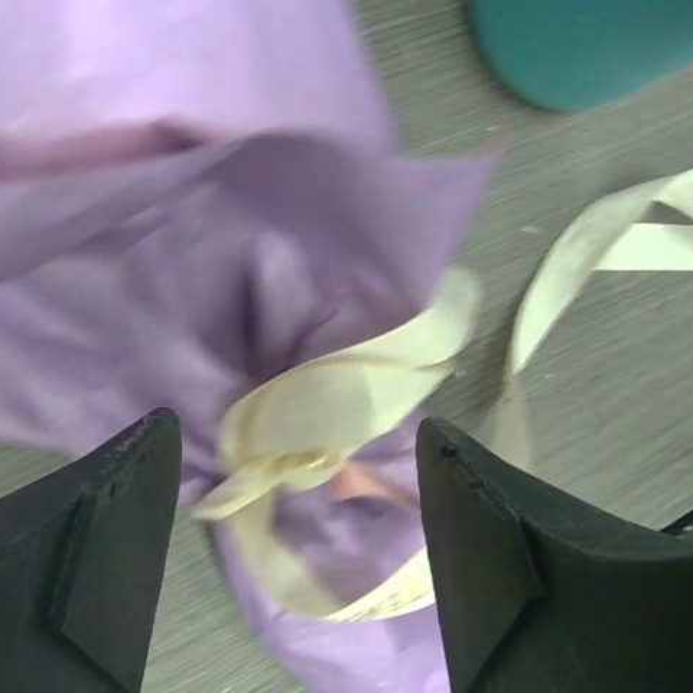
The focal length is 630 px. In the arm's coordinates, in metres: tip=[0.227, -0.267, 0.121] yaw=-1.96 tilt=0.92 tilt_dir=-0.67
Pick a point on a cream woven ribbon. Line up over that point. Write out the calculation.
Cream woven ribbon: at (338, 400)
Spot straight below the gripper: (256, 411)
Gap right in the image ≈ 0.023 m
Gap up in the image ≈ 0.003 m
Image right, in the arm's axes = (cos(yaw), sin(yaw)) = (cos(-1.96), sin(-1.96)) = (-0.379, -0.925)
Image up, in the arm's axes = (-sin(yaw), cos(yaw)) = (0.925, -0.379)
Move = gap right × image right + gap up × image up = 0.023 × (-0.379, -0.925) + 0.003 × (0.925, -0.379) = (-0.006, -0.022) m
Goal = tip + move = (0.227, -0.267) + (-0.006, -0.022) = (0.221, -0.289) m
Length of the move = √((-0.006)² + (-0.022)²) = 0.023 m
Lined up to begin with (within 0.02 m)? 0.023 ≥ 0.02, so no
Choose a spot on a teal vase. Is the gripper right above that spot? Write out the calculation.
Teal vase: at (575, 51)
Spot straight below the gripper: (256, 411)
Gap right in the image ≈ 0.133 m
Gap up in the image ≈ 0.134 m
Image right, in the arm's axes = (cos(yaw), sin(yaw)) = (cos(-1.96), sin(-1.96)) = (-0.379, -0.925)
Image up, in the arm's axes = (-sin(yaw), cos(yaw)) = (0.925, -0.379)
Move = gap right × image right + gap up × image up = 0.133 × (-0.379, -0.925) + 0.134 × (0.925, -0.379) = (0.074, -0.174) m
Goal = tip + move = (0.227, -0.267) + (0.074, -0.174) = (0.301, -0.441) m
Length of the move = √(0.074² + (-0.174)²) = 0.189 m
Lined up (within 0.02 m)? 0.189 ≥ 0.02, so no
